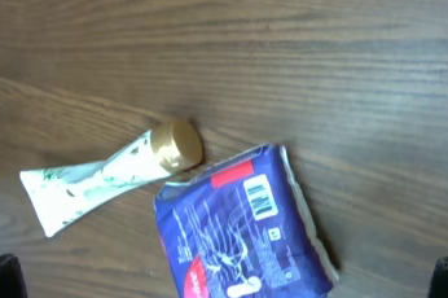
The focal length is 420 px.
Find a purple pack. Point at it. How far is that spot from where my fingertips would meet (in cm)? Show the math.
Where the fingertips would meet: at (223, 279), depth ≈ 9.5 cm
Purple pack: at (251, 271), depth ≈ 33.0 cm
Ahead = object depth - fingertip depth = 33.0 - 9.5 = 23.5 cm
Right of the fingertips ≈ 2.2 cm
Down from the fingertips ≈ 8.0 cm
Distance = sqrt(ahead^2 + right^2 + down^2) = sqrt(23.5^2 + 2.2^2 + 8.0^2) = 24.9 cm
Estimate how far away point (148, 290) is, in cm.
43.2
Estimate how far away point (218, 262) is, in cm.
33.9
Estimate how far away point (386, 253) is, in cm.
34.8
